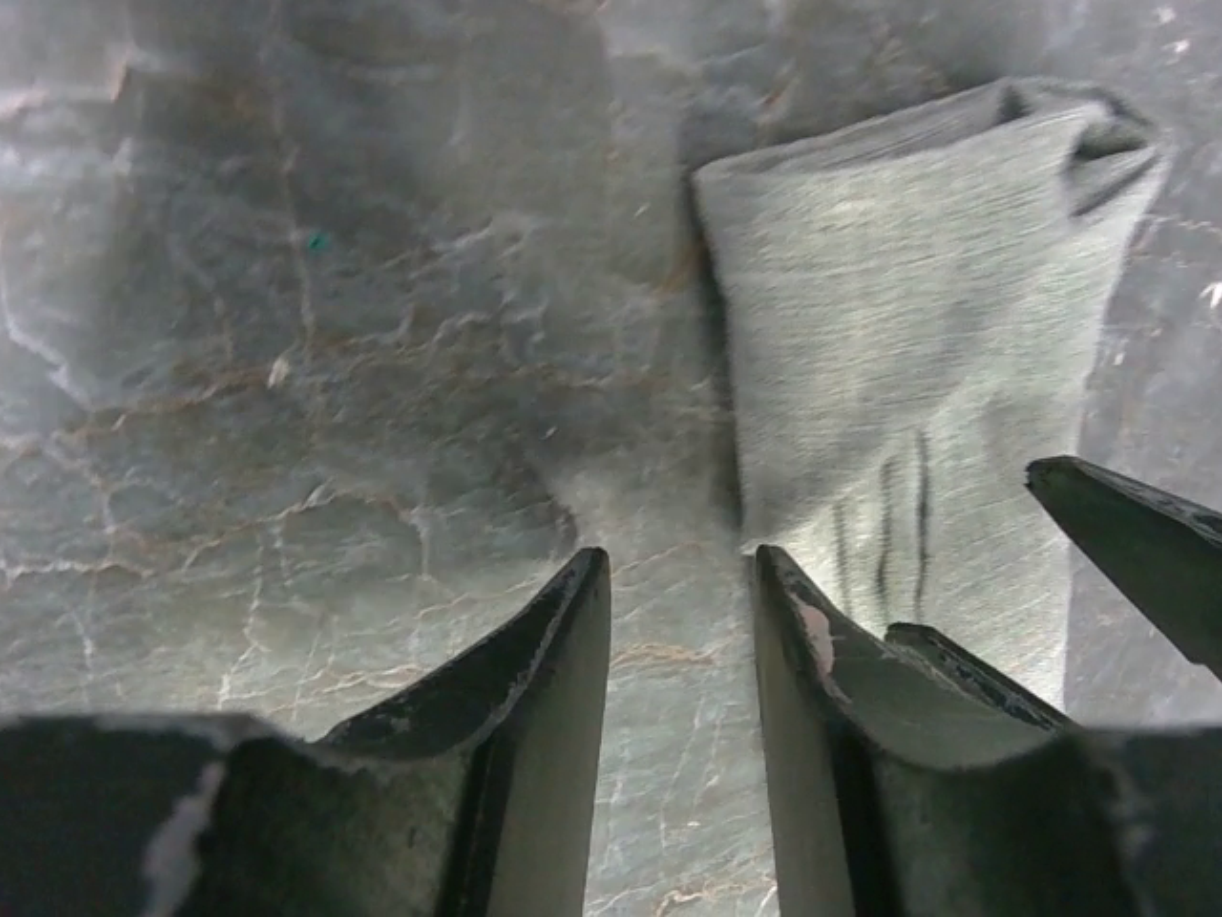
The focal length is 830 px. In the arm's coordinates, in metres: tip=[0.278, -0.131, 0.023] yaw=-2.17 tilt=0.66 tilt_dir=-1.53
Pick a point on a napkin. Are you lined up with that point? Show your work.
Napkin: pixel (907, 363)
Spot straight below the gripper: (640, 527)
Offset right in the image ≈ 0.035 m
Offset up in the image ≈ 0.036 m
Image right, in the arm's axes = (cos(yaw), sin(yaw)) = (cos(-2.17), sin(-2.17)) = (-0.564, -0.826)
Image up, in the arm's axes = (-sin(yaw), cos(yaw)) = (0.826, -0.564)
Move = offset right * image right + offset up * image up = 0.035 * (-0.564, -0.826) + 0.036 * (0.826, -0.564) = (0.010, -0.049) m
Goal = tip + move = (0.278, -0.131) + (0.010, -0.049) = (0.288, -0.180) m
Length of the move = sqrt(0.010^2 + (-0.049)^2) = 0.050 m
Lined up (within 0.02 m)? 0.050 >= 0.02, so no
